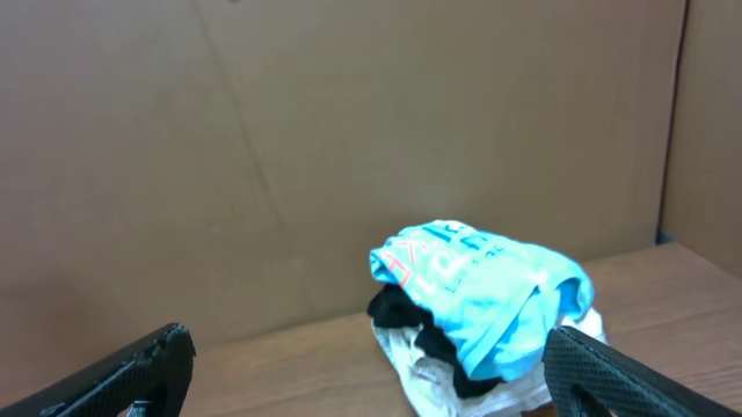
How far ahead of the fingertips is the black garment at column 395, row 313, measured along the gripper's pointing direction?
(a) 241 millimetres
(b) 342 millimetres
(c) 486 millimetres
b
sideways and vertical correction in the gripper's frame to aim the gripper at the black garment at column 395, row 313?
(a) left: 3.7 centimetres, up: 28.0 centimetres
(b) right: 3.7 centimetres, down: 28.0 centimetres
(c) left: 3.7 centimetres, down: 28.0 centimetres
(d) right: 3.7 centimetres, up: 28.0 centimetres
b
